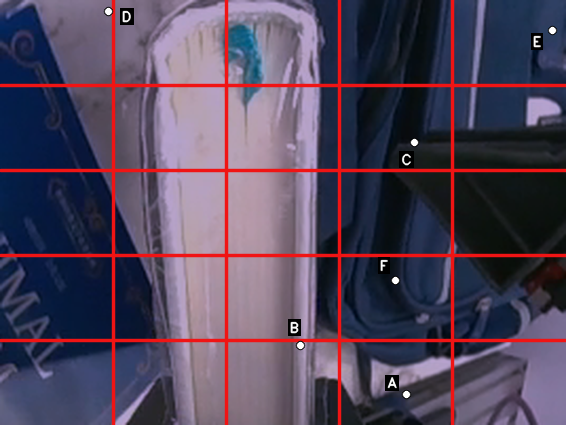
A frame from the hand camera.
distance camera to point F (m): 0.445
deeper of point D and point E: point E
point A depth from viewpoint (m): 0.650
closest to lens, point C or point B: point B
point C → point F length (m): 0.079
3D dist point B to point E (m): 0.491
